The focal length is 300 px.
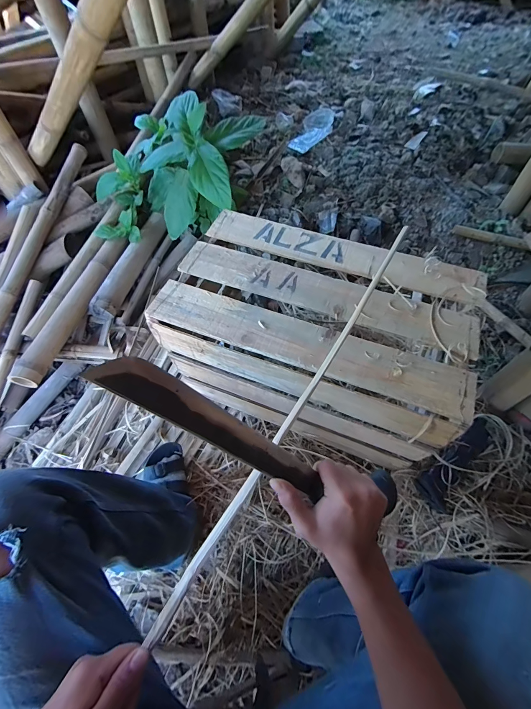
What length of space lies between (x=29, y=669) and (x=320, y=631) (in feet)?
1.342

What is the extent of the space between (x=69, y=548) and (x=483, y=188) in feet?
6.058

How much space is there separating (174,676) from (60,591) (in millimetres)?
468

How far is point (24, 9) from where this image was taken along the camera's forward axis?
1434 millimetres

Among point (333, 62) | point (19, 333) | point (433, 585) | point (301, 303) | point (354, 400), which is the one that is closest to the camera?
point (433, 585)

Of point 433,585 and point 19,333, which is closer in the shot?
point 433,585

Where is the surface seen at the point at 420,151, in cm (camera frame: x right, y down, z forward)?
(75.7, -99.0, 148.3)

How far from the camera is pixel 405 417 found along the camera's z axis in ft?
1.632

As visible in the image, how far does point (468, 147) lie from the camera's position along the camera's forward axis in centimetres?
139.4

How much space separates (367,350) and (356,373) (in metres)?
0.046

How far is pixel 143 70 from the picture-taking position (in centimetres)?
144.7

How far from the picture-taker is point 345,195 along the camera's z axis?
135.4cm

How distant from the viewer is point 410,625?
305 mm

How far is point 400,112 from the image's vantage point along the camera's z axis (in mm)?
1662

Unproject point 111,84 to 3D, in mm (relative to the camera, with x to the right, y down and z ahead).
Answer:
(-718, -1259, 1422)

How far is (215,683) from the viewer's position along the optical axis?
60.1 cm

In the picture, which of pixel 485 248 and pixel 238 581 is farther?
pixel 485 248

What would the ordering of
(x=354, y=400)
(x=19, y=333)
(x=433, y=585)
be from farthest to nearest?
1. (x=19, y=333)
2. (x=354, y=400)
3. (x=433, y=585)

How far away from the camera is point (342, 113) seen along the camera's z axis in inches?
64.43

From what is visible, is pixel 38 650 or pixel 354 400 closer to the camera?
pixel 38 650

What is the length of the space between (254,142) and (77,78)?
3.174ft

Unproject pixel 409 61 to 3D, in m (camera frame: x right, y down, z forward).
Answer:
(0.958, -1.943, 2.019)

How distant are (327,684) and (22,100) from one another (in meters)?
1.888
